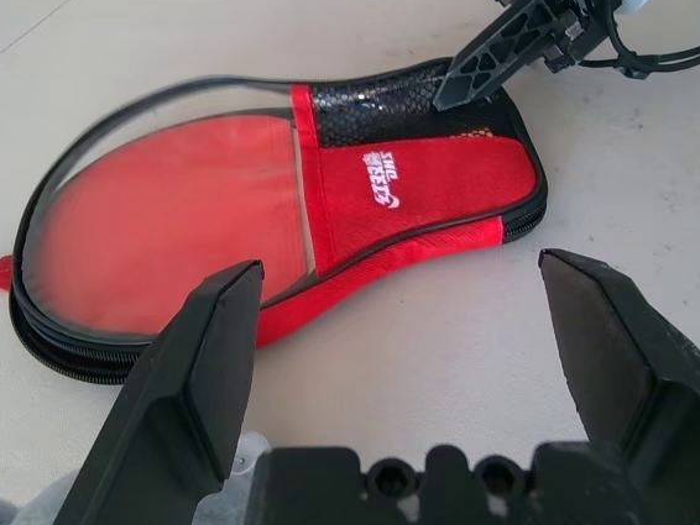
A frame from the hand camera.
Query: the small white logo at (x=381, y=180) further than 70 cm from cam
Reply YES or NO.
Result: NO
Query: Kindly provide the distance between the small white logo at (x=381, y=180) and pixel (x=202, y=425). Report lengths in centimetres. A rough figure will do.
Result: 21 cm
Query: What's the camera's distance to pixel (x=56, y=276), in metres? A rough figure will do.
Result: 0.27 m
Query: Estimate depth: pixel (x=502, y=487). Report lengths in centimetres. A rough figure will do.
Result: 6 cm
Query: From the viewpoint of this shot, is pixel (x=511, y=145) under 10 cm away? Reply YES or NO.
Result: NO
